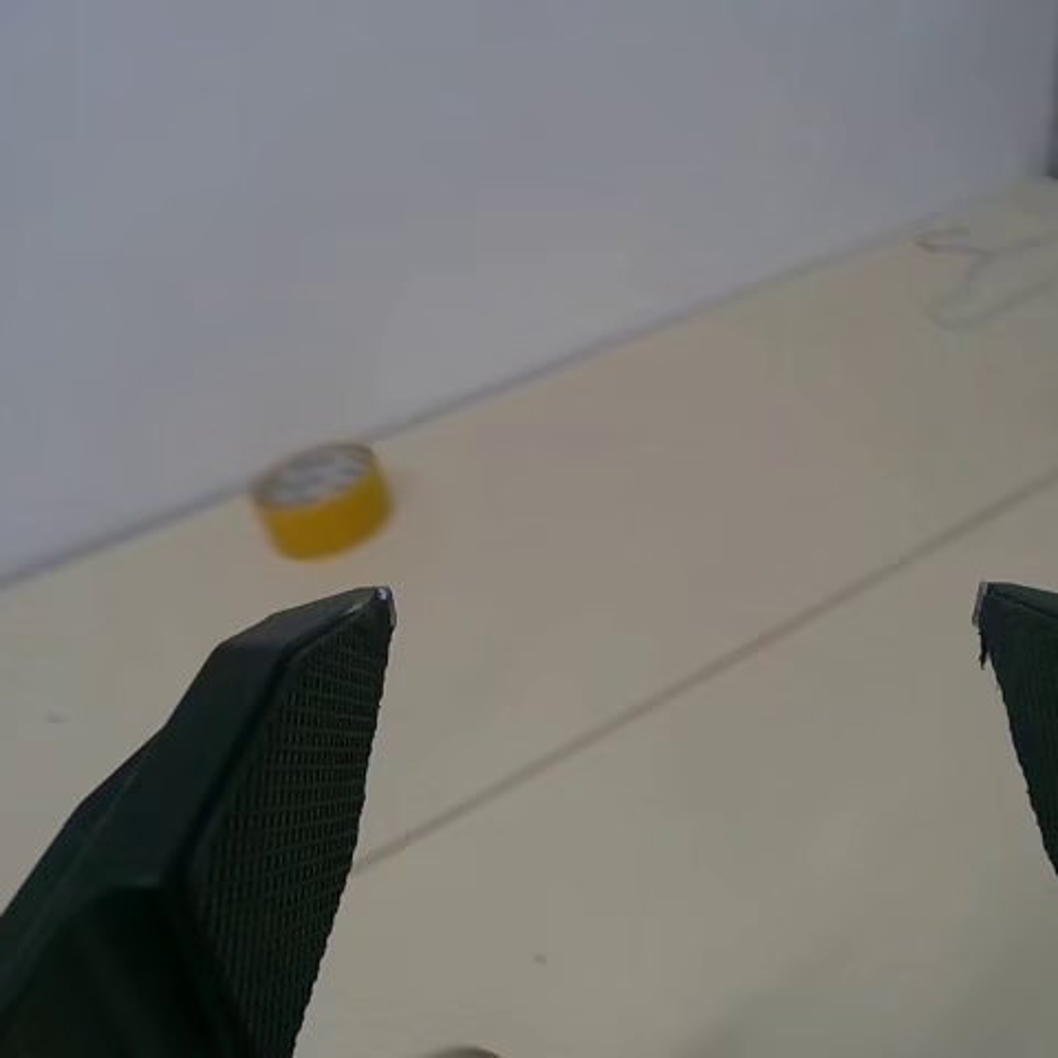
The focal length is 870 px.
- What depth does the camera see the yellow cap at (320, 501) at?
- Approximately 533 millimeters
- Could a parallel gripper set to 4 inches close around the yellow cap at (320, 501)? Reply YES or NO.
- YES
